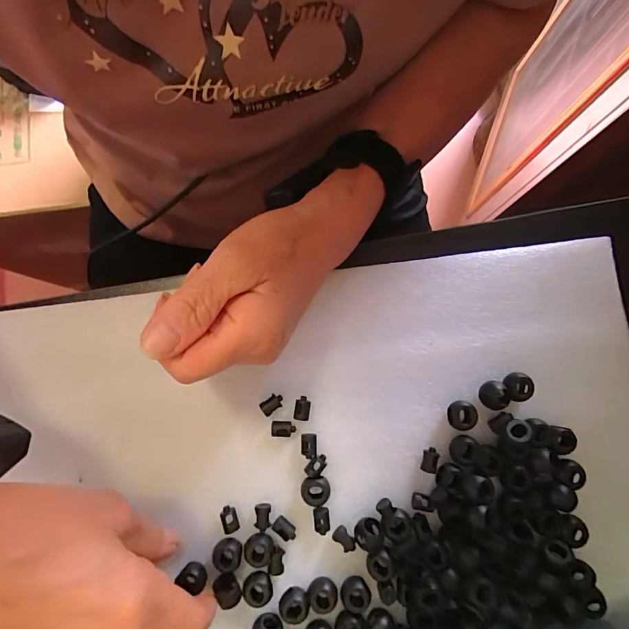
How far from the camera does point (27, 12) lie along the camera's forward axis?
184 mm

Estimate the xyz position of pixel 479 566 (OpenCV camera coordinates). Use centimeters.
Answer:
(9.4, 14.4, 22.0)

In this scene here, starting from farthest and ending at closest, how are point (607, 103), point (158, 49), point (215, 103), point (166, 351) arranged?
point (607, 103), point (215, 103), point (158, 49), point (166, 351)

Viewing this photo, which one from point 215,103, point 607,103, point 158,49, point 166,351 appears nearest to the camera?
point 166,351

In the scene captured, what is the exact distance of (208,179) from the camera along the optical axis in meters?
0.340

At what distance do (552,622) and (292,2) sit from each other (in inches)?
14.25

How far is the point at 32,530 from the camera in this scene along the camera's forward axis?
0.150m

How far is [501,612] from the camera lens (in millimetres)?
216

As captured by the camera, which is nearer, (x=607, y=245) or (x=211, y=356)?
(x=211, y=356)

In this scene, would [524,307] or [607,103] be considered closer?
[524,307]

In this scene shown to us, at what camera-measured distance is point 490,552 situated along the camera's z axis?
22.0cm

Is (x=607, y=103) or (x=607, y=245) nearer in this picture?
(x=607, y=245)

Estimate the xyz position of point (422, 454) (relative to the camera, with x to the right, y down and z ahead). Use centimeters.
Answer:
(6.6, 8.6, 23.9)

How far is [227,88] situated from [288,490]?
0.241 m

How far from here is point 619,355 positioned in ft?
0.823

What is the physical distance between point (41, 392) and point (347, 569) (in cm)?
21.8

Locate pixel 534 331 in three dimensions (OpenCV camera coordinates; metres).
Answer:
(0.144, 0.012, 0.255)

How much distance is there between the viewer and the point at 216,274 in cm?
18.1

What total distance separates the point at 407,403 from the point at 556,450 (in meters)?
0.092

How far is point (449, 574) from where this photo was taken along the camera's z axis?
22.3 cm

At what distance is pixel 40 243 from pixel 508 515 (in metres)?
0.766

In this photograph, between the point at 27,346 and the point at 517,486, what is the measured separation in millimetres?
316

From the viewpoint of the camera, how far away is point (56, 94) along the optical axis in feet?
0.750
